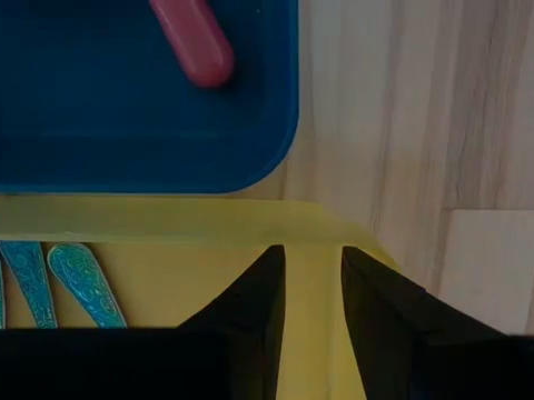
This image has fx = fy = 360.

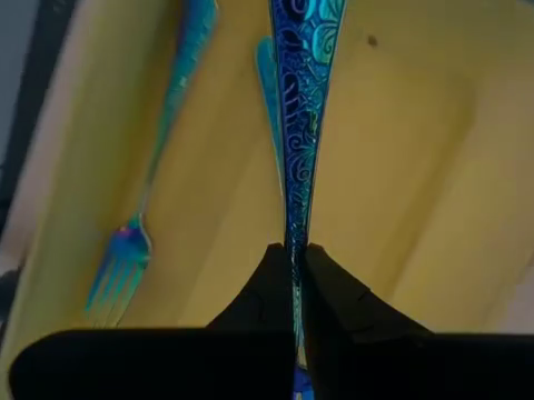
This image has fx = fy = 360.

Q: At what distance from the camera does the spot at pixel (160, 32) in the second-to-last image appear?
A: 5.4 inches.
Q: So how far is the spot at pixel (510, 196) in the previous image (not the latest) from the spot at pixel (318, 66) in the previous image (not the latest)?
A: 3.8 inches.
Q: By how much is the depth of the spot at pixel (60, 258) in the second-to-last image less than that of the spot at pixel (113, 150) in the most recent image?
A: 1.0 inches.
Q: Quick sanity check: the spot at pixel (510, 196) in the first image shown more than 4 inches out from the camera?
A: Yep.
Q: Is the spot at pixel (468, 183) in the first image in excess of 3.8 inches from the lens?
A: Yep.
